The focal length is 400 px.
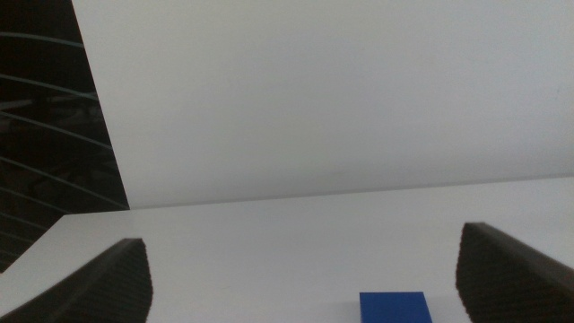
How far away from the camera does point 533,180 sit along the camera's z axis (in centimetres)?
59.4

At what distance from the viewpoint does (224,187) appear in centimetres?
65.5

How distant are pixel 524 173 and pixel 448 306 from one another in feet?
1.216

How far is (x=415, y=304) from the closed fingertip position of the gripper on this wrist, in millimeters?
237

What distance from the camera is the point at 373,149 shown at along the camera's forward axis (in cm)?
63.3

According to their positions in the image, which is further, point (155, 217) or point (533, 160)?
point (533, 160)

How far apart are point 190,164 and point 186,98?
10.7 cm

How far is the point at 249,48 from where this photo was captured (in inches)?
22.47

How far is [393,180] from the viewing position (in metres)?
0.654

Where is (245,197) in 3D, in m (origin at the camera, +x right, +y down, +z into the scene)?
(-0.076, 0.056, 0.664)

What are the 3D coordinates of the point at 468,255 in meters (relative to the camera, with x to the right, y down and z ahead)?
(0.049, 0.025, 0.112)

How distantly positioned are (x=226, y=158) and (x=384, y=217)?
0.259 m

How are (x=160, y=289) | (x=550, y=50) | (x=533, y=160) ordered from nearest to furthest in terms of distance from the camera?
(x=160, y=289), (x=550, y=50), (x=533, y=160)

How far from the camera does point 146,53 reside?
57.3cm

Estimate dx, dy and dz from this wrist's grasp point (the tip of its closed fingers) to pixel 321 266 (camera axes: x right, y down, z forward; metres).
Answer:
(0.029, 0.086, 0.329)

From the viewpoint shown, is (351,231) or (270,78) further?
(270,78)

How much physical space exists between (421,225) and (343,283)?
5.84 inches

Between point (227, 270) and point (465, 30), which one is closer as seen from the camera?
point (227, 270)

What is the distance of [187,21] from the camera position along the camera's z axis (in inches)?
21.90

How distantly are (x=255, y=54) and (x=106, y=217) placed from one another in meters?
0.326

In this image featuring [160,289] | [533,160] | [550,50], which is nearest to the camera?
[160,289]

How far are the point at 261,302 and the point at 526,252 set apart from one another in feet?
1.124

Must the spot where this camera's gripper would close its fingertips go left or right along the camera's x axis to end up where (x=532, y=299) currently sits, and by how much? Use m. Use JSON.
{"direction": "right", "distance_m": 0.047}

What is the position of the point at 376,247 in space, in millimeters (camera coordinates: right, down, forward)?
(99, 97, 474)

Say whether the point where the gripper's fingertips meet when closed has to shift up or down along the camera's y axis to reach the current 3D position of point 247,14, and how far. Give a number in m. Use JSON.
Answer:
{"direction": "up", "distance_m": 0.231}

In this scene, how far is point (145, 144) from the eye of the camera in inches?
24.66

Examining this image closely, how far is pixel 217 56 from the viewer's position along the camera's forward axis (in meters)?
0.575
